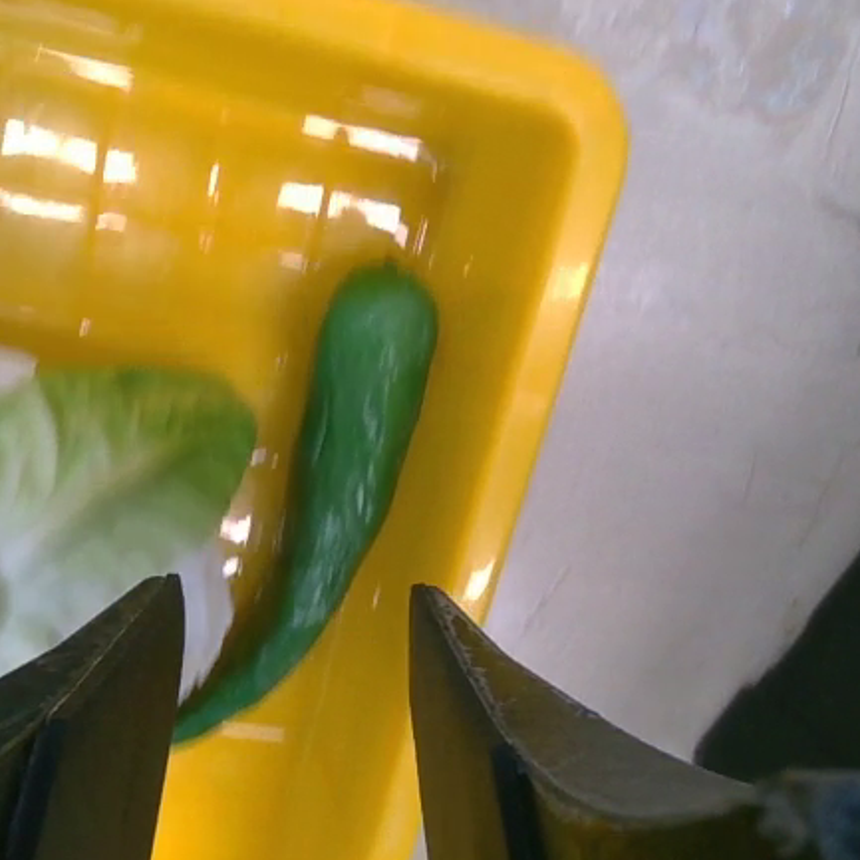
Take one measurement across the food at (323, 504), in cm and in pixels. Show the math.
Physical size ≈ 11.7 cm
Edge pixels: (250, 705), (407, 274)
Size in pixels = √((407 - 250)² + (705 - 274)²) = 459 px
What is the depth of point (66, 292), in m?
0.21
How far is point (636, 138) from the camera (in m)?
0.22
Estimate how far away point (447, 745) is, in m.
0.10
